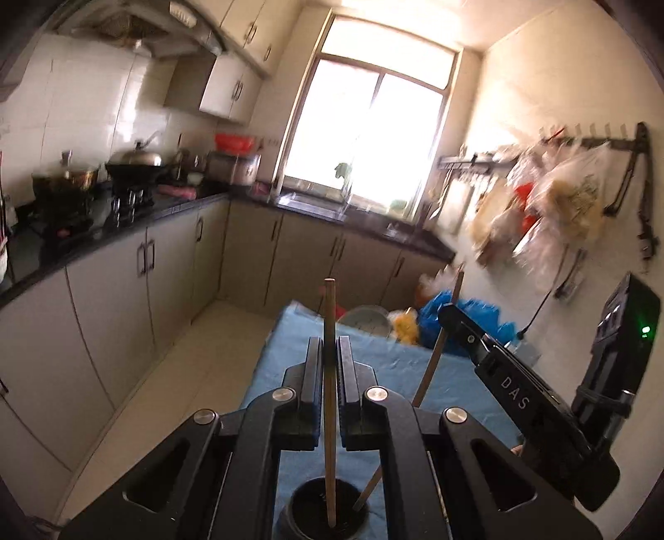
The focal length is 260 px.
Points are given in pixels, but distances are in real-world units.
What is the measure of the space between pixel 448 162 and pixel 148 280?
190.2 cm

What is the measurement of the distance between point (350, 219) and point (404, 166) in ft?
2.466

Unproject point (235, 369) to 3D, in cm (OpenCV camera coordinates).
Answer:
(-50.1, 48.4, 123.7)

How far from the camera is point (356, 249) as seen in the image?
1.506m

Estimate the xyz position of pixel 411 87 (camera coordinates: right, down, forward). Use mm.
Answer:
(669, -1553, 1580)

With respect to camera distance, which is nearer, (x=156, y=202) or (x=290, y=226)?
(x=156, y=202)

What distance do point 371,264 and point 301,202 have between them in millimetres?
611

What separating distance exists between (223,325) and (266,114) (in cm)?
161.8

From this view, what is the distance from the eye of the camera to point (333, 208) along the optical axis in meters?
1.722

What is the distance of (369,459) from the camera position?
32.5cm

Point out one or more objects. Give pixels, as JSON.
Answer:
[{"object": "dark holder", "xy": [324, 515]}]

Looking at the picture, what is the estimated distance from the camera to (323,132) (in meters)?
1.807

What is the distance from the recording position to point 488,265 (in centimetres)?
107.0

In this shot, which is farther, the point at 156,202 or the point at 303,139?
the point at 303,139

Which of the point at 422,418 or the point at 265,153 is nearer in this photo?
the point at 422,418

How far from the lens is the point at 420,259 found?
1.490 metres

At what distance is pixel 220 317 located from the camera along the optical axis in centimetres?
155.7

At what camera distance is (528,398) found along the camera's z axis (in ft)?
0.250
